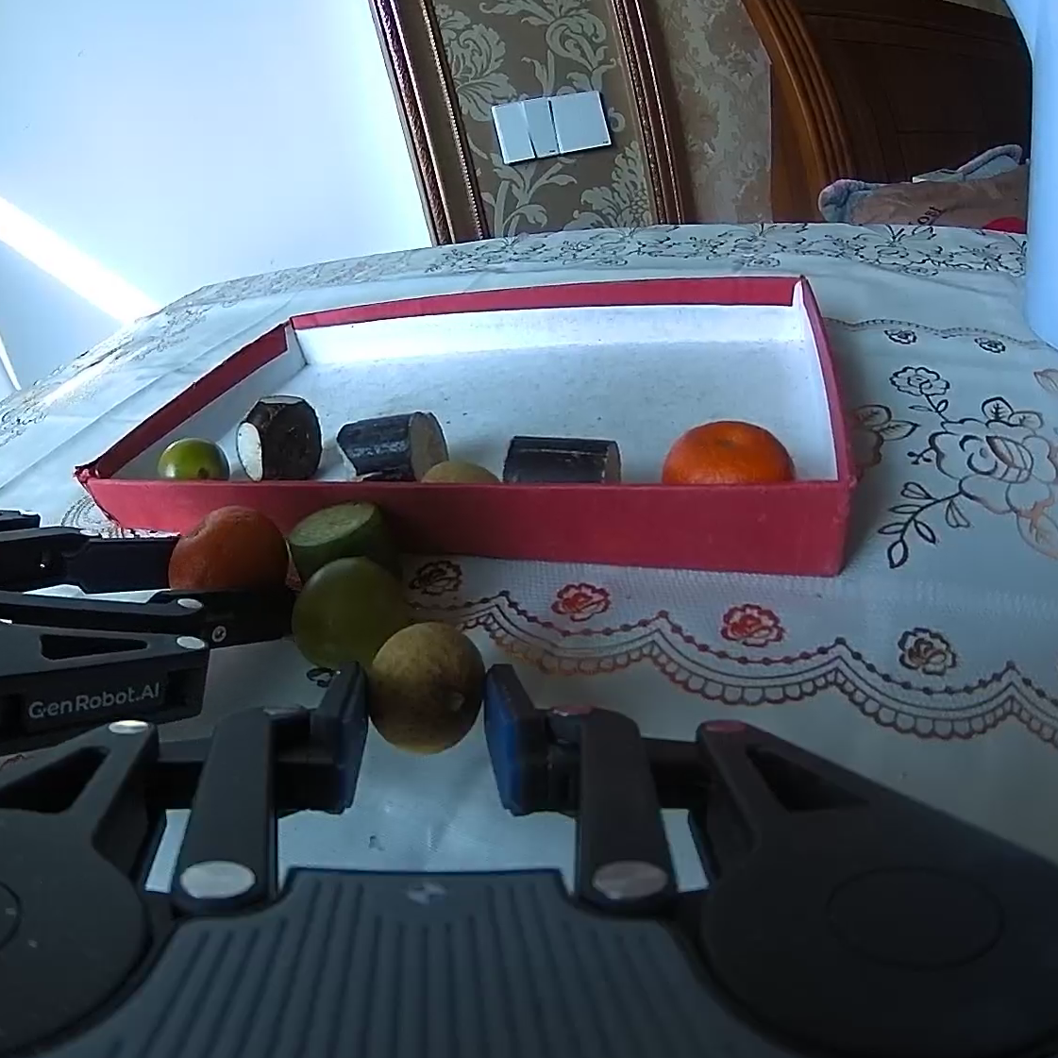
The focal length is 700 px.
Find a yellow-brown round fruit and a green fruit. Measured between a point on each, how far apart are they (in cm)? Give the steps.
Yellow-brown round fruit: pixel (426, 678), depth: about 13.5 cm
Green fruit: pixel (352, 606), depth: about 19.6 cm
Difference in the image plane: about 2.1 cm
Depth difference = 19.6 - 13.5 = 6.1 cm
Distance = sqrt(difference in the image plane^2 + depth difference^2) = sqrt(2.1^2 + 6.1^2) = 6.5 cm
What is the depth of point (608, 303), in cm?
35.6
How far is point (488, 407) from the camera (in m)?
0.338
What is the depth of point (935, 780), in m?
0.123
